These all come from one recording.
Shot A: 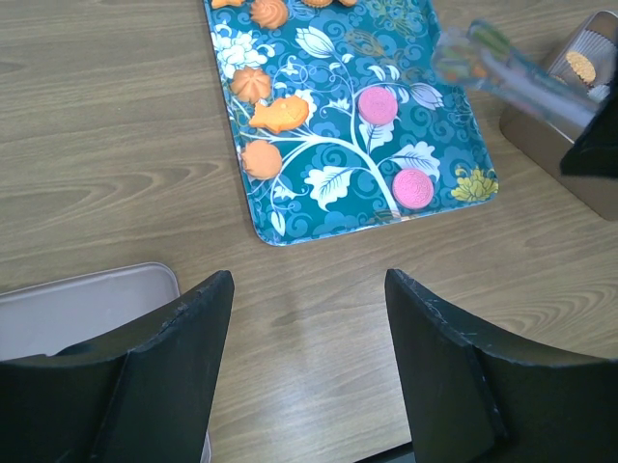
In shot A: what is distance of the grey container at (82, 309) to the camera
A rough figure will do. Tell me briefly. Depth: 12 inches.
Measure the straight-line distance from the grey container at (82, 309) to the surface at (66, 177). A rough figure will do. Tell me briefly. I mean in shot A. I'd say 5 inches.
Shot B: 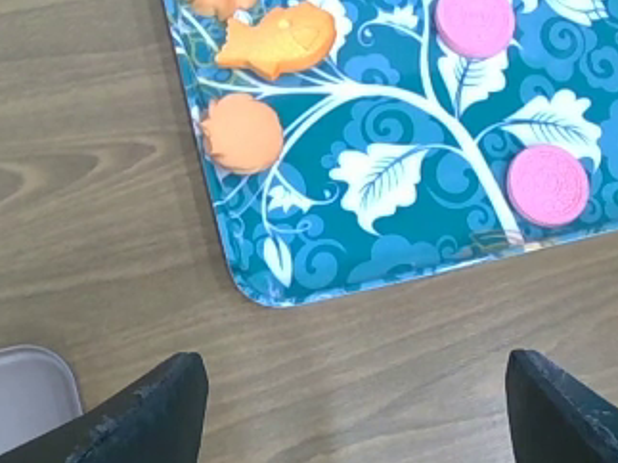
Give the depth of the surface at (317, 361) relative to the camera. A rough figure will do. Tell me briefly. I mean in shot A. Estimated at 13 inches.
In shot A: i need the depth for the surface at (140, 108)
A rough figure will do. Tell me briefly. It's roughly 15 inches from the lens.
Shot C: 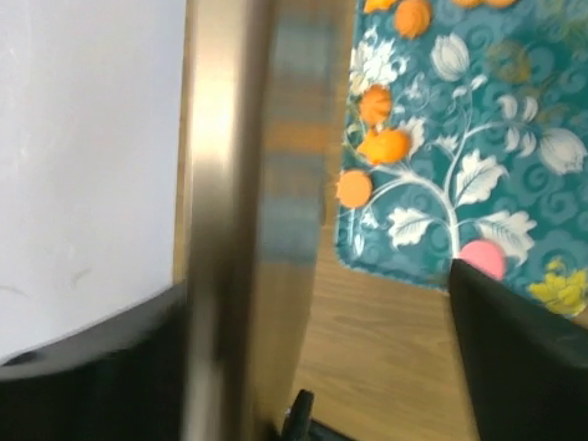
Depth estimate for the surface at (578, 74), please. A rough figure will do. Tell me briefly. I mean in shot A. The camera is 18 inches from the surface at (578, 74).
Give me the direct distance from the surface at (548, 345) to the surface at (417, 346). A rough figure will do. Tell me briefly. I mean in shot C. Approximately 17 inches.
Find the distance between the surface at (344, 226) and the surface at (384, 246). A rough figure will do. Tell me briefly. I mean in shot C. Roughly 2 inches in a straight line.
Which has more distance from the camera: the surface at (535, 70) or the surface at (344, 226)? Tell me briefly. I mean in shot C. Looks like the surface at (344, 226).
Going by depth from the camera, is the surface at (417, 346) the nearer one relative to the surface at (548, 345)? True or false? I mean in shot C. false
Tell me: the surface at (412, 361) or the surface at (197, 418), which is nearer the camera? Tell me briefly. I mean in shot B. The surface at (197, 418), by the look of it.
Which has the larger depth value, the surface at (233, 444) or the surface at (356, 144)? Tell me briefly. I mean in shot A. The farther one is the surface at (356, 144).
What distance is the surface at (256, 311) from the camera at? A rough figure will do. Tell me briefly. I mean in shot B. 14 inches.
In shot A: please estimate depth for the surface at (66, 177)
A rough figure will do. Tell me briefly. Maybe 13 inches.
